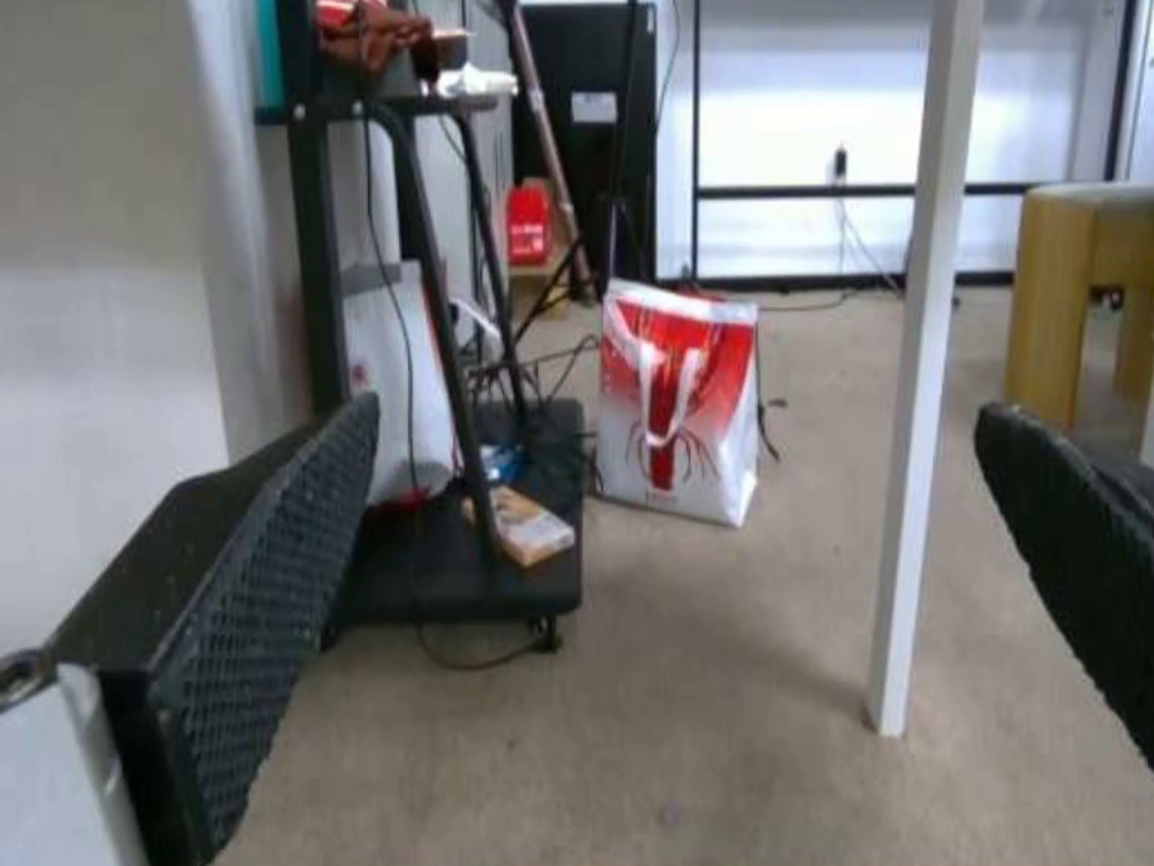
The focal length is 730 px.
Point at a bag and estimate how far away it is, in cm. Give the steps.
Position in the image: (677, 355)
Edge pixels: (601, 401), (756, 406)
Size in pixels = √((756 - 601)² + (406 - 401)²) = 155 px
Actual size ≈ 29.3 cm
Depth = focal length · actual size / size in pixels = 730 · 29.3 / 155 = 138.0 cm
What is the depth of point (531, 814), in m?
0.822
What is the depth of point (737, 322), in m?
1.295
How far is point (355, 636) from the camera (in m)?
1.097
